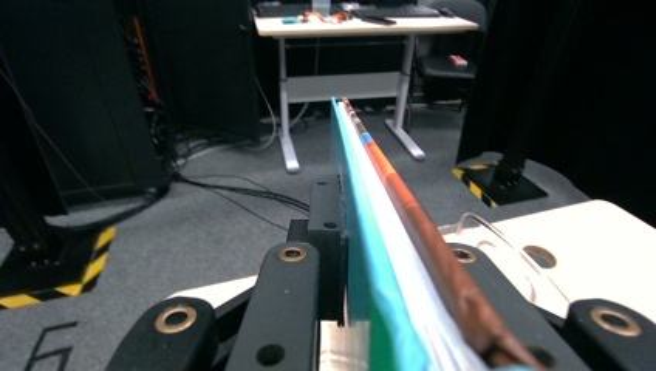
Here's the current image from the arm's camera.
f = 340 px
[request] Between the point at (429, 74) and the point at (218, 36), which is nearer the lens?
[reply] The point at (218, 36) is nearer the lens.
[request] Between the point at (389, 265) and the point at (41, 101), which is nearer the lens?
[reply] The point at (389, 265) is nearer the lens.
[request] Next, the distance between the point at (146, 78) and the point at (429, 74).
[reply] roughly 5.4 ft
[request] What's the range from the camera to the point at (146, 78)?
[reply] 5.9 ft, roughly.
